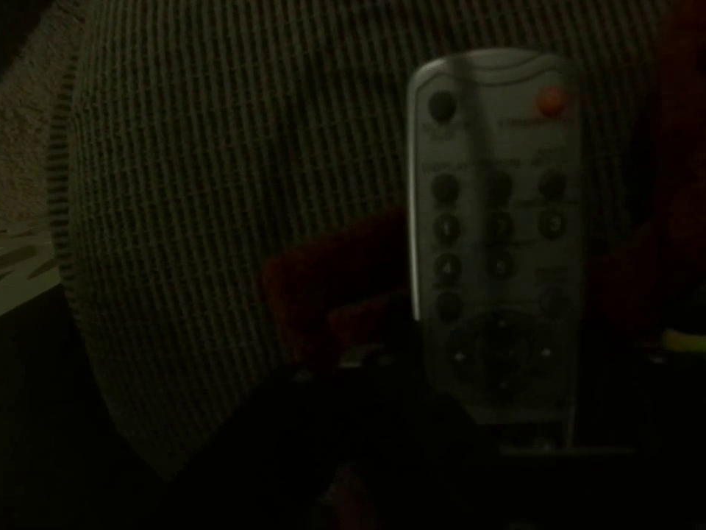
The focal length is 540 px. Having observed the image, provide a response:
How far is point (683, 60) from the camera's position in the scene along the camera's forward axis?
14.8 cm

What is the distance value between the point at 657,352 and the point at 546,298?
0.099ft

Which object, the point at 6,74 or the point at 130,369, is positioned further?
the point at 6,74

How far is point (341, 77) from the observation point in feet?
0.654

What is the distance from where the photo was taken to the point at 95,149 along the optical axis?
222 mm

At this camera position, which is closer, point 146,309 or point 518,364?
point 518,364

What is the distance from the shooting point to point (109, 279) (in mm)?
226

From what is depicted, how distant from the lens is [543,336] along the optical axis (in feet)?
0.471

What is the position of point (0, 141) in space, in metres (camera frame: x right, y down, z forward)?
(-0.524, -0.184, 0.853)

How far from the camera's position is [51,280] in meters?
0.326

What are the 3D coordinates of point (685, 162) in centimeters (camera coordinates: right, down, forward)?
(9.6, -3.0, 14.9)

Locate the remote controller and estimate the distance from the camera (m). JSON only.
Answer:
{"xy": [498, 235], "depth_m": 0.142}

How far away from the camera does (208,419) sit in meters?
0.223

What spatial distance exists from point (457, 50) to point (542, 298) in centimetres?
9.9

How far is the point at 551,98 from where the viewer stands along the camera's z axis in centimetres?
13.6

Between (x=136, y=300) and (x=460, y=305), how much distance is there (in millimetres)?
138

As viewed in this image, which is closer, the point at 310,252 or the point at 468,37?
the point at 310,252

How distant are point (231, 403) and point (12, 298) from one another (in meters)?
0.155

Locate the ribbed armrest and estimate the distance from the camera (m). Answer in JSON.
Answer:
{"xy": [215, 162], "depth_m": 0.209}
